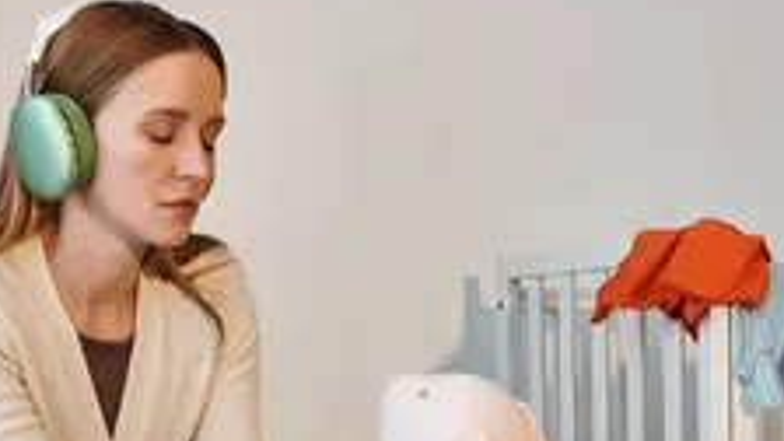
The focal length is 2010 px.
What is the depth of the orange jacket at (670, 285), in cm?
222.1
